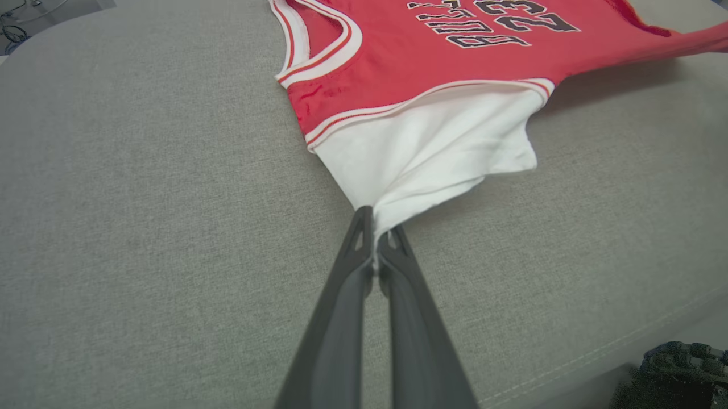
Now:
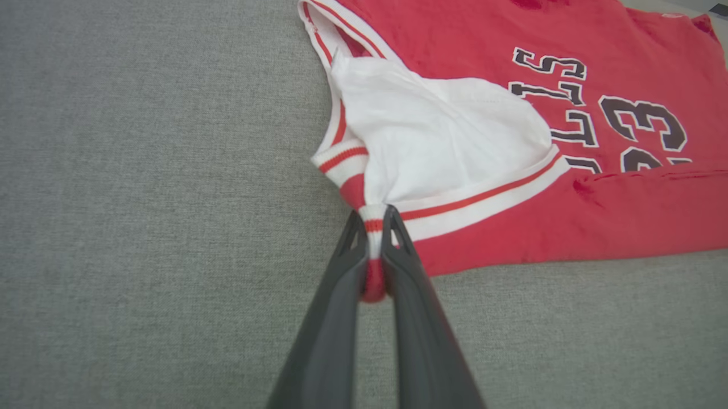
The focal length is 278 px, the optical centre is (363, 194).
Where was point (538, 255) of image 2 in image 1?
hidden
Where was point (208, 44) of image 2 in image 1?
[208, 74]
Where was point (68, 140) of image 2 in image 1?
[124, 156]
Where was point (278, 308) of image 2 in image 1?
[306, 225]
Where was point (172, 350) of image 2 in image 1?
[235, 270]
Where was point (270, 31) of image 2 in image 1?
[250, 56]
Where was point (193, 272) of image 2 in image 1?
[238, 216]
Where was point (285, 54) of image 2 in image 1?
[265, 67]
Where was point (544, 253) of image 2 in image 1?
hidden
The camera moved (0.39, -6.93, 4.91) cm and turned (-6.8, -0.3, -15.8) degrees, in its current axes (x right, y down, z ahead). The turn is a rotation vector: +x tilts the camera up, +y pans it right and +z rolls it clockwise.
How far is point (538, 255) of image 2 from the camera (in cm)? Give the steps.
Match in image 1: hidden, so can't triangulate
Estimated depth: about 15.9 cm
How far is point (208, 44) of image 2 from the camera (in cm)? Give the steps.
Match in image 1: (208, 74)
Lens distortion: small
With the camera's turn undone = (208, 74) rotated by (6.8, 0.3, 15.8) degrees = (245, -8)
Shift in y = -8 - 44 = -52 px
Pixels from centre = -8 - 194 = -202 px
Depth = (focal length * move down - pixels from centre * move ahead) / shift = (278 * (-6.93) - (-202) * 4.91) / (-52) = (-1926.54 - (-991.82)) / (-52) = -934.72 / (-52) = 18.0 cm
